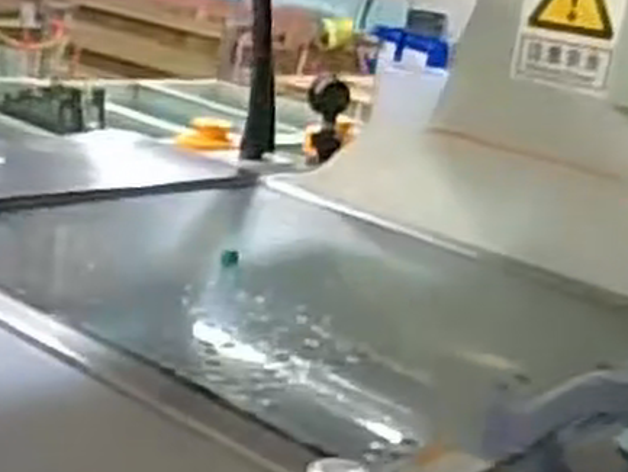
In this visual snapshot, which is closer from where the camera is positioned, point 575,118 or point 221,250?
point 221,250

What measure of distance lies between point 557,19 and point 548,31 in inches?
0.79

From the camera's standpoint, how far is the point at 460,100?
1.66 meters

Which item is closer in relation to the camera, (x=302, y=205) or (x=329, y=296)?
(x=329, y=296)

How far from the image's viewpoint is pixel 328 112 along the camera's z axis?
2.14m

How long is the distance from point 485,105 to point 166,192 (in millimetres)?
482

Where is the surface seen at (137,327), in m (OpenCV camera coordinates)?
(-0.170, 0.088, 1.092)

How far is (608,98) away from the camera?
1489mm

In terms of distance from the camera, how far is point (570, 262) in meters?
1.57

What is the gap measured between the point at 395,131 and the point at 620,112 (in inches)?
17.63

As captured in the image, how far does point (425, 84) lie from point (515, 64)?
243 mm

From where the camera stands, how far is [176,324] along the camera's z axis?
1.14 meters

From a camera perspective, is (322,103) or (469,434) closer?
(469,434)

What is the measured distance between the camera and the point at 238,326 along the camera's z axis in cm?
116.9

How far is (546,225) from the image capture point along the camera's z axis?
160.0cm

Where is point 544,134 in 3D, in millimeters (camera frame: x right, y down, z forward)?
(318, -140, 1574)

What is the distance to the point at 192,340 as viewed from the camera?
3.640 ft

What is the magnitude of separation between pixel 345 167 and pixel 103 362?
0.95m

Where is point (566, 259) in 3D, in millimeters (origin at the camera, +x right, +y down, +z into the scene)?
(348, 32, 1575)

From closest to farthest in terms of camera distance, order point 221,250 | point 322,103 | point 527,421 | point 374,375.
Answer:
point 527,421 → point 374,375 → point 221,250 → point 322,103

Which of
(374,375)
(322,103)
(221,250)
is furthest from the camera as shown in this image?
(322,103)

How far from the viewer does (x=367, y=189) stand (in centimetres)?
185.5

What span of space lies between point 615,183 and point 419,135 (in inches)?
13.56
